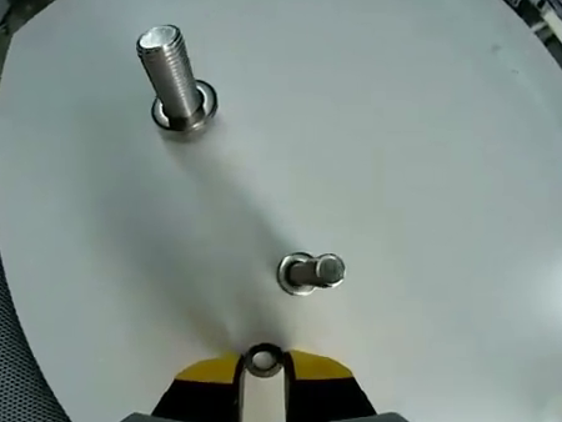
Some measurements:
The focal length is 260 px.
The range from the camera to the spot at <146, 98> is 0.144 meters.
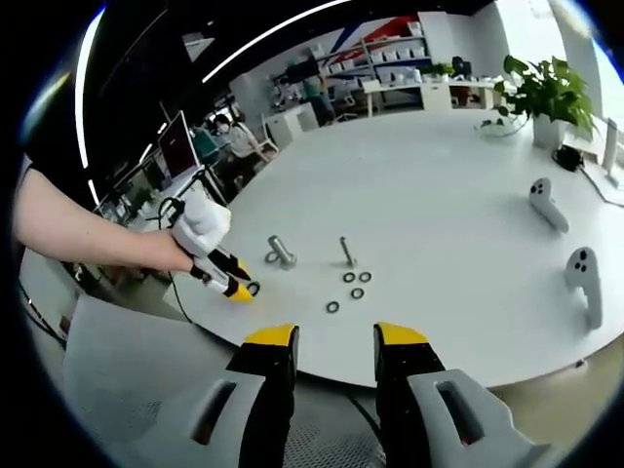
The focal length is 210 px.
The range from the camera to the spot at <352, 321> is 0.252 meters.
